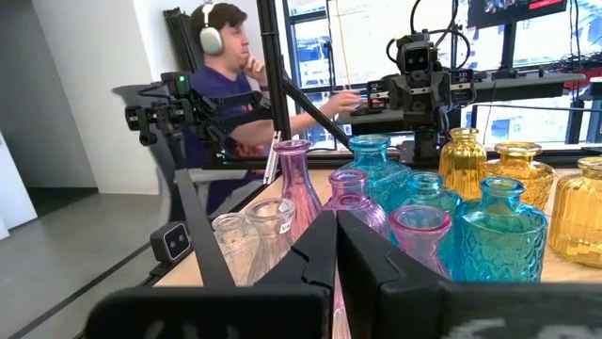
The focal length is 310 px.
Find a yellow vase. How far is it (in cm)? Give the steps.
Position in the image: (463, 159)
Edges: (440, 159), (482, 165)
Apparent span = √((482 − 440)² + (165 − 159)²) = 42 px
Actual span ≈ 5.1 cm
Distance = focal length × actual span / apparent span = 310 × 5.1 / 42 = 37.6 cm
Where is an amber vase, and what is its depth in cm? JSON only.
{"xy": [514, 166], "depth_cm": 33.5}
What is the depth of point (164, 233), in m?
0.44
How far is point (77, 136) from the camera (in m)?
3.39
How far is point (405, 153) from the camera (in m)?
0.77
